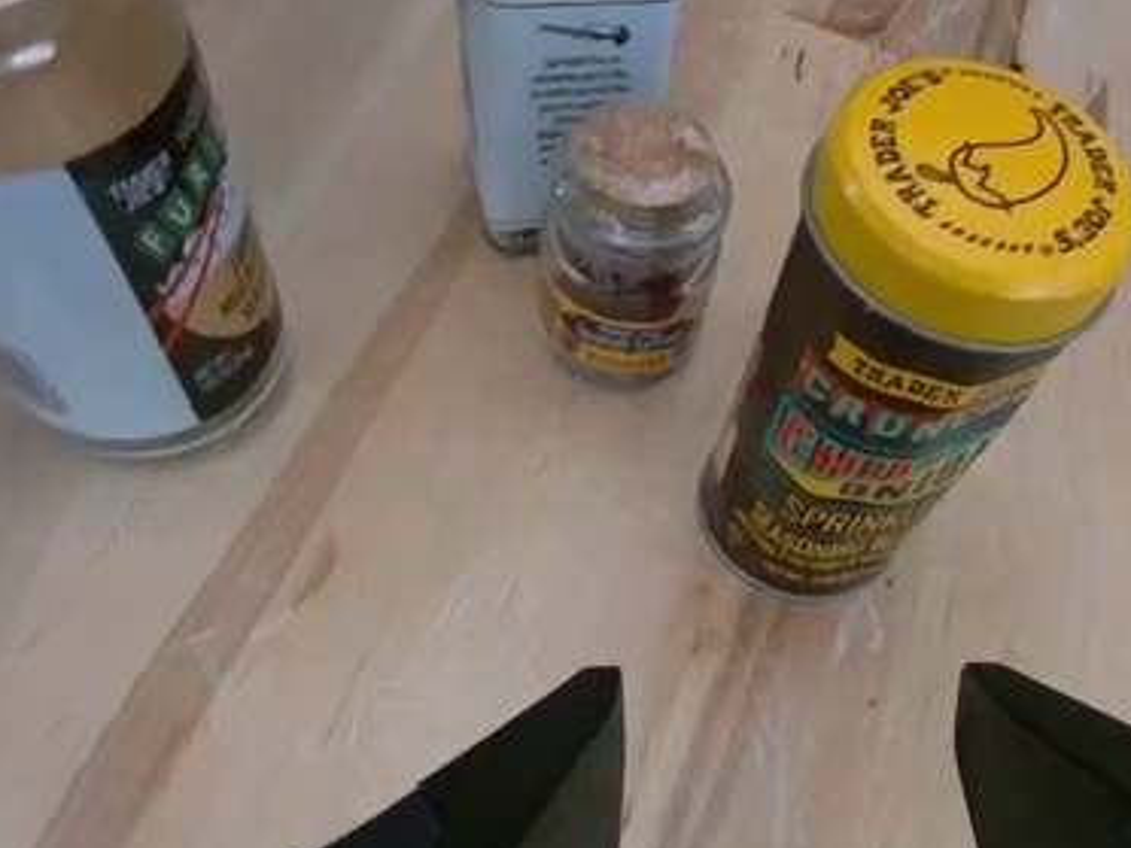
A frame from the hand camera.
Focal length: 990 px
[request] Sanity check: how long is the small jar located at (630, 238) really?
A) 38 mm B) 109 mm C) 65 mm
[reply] C
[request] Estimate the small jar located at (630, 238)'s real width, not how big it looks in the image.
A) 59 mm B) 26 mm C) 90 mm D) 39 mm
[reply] D
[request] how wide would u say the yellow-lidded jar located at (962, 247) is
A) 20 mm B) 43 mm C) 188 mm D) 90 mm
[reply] B
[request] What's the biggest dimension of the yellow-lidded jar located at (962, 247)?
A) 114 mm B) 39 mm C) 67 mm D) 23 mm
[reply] A
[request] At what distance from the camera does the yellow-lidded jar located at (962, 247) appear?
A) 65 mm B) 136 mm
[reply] B
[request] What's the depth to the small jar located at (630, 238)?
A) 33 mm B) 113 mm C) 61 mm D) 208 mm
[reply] D
